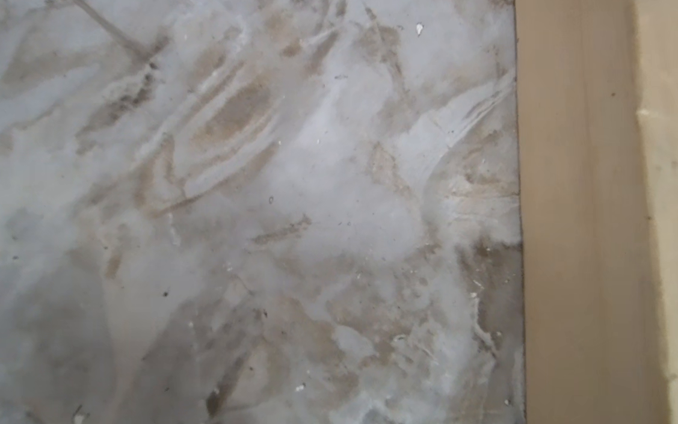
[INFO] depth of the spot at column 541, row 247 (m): 0.140
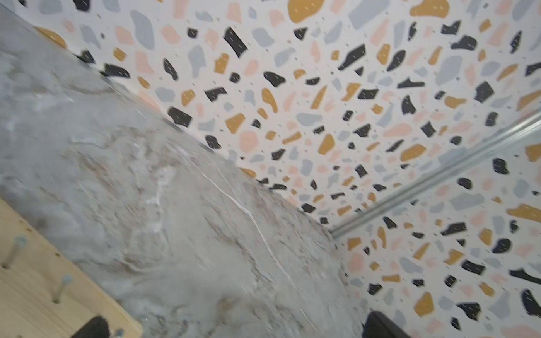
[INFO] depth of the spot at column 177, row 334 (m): 0.311
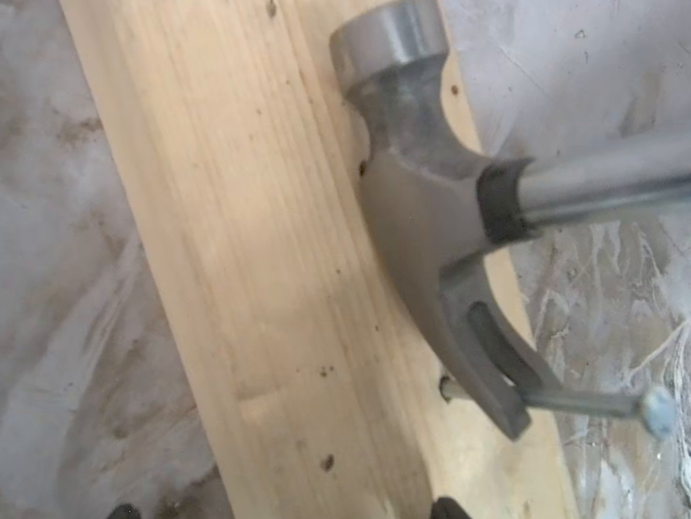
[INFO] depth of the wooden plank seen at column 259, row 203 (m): 0.084
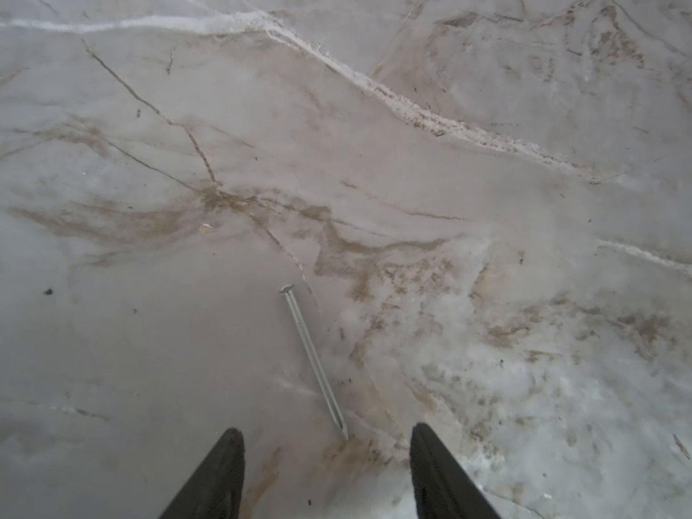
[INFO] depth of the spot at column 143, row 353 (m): 0.122
